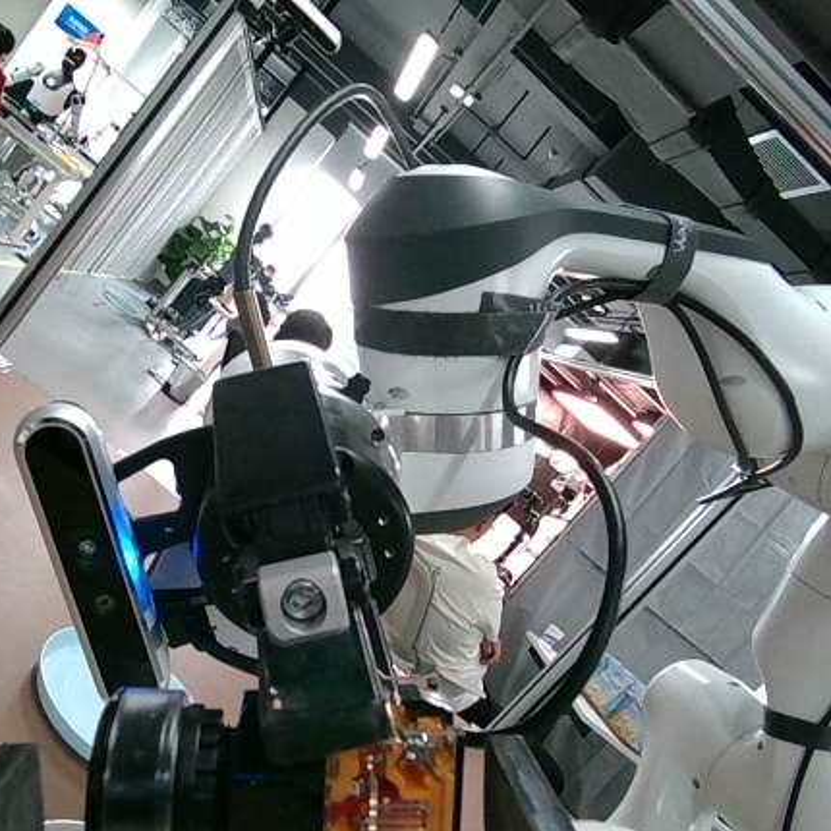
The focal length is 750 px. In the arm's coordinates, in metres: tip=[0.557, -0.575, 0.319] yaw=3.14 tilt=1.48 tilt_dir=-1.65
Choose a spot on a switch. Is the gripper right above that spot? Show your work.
Switch: at (387, 812)
Spot straight below the gripper: (268, 755)
Error right in the image ≈ 0.028 m
Error up in the image ≈ -0.002 m
Image right, in the arm's axes = (cos(yaw), sin(yaw)) = (cos(3.14), sin(3.14)) = (-1.000, 0.002)
Image up, in the arm's axes = (-sin(yaw), cos(yaw)) = (-0.002, -1.000)
Move = error right × image right + error up × image up = 0.028 × (-1.000, 0.002) + (-0.002) × (-0.002, -1.000) = (-0.028, 0.002) m
New position = tip + move = (0.557, -0.575) + (-0.028, 0.002) = (0.529, -0.573) m
Distance to move = √((-0.028)² + 0.002²) = 0.028 m
Lined up (within 0.02 m)? 0.028 ≥ 0.02, so no
